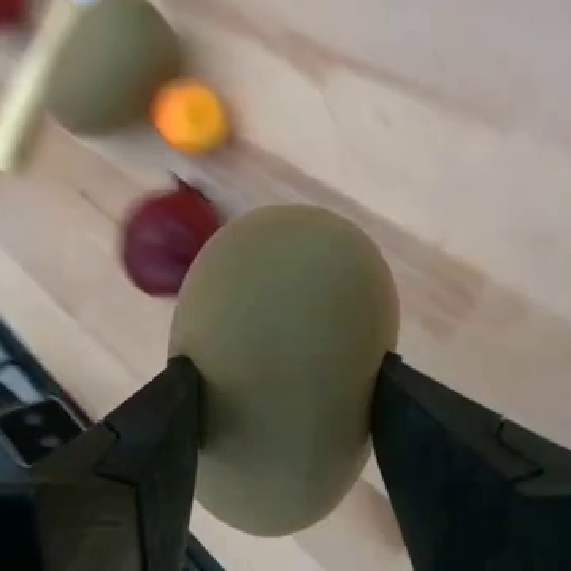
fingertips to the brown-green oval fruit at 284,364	1.7cm
